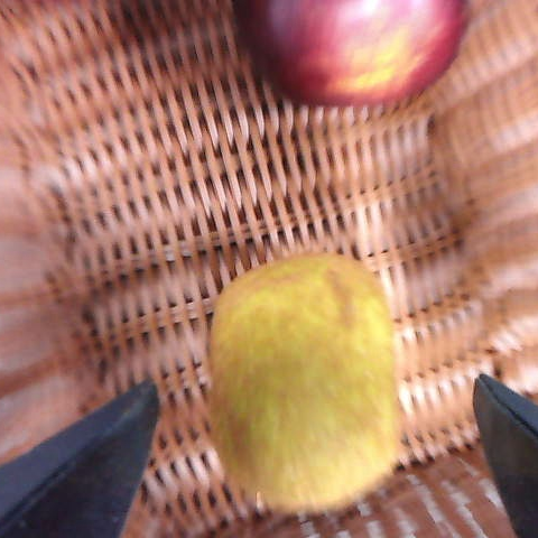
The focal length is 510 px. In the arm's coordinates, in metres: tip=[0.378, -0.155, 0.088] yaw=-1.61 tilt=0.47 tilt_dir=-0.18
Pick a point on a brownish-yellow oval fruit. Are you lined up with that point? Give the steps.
Brownish-yellow oval fruit: at (304, 382)
Going straight down, the gripper lands at: (321, 390)
Error right in the picture: about -0.004 m
Error up in the picture: about 0.002 m
Picture right, in the arm's axes = (cos(yaw), sin(yaw)) = (cos(-1.61), sin(-1.61)) = (-0.039, -0.999)
Picture up, in the arm's axes = (-sin(yaw), cos(yaw)) = (0.999, -0.039)
Move = error right * picture right + error up * picture up = -0.004 * (-0.039, -0.999) + 0.002 * (0.999, -0.039) = (0.002, 0.004) m
New position = tip + move = (0.378, -0.155) + (0.002, 0.004) = (0.380, -0.151) m
Distance to move = sqrt(0.002^2 + 0.004^2) = 0.004 m
Lined up (within 0.02 m)? 0.004 < 0.02, so yes
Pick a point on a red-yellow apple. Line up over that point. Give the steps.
Red-yellow apple: at (349, 46)
Going straight down, the gripper lands at: (321, 390)
Error right in the picture: about 0.008 m
Error up in the picture: about 0.088 m
Picture right, in the arm's axes = (cos(yaw), sin(yaw)) = (cos(-1.61), sin(-1.61)) = (-0.039, -0.999)
Picture up, in the arm's axes = (-sin(yaw), cos(yaw)) = (0.999, -0.039)
Move = error right * picture right + error up * picture up = 0.008 * (-0.039, -0.999) + 0.088 * (0.999, -0.039) = (0.088, -0.011) m
New position = tip + move = (0.378, -0.155) + (0.088, -0.011) = (0.466, -0.166) m
Distance to move = sqrt(0.088^2 + (-0.011)^2) = 0.089 m
Lined up to begin with (within 0.02 m)? 0.089 >= 0.02, so no
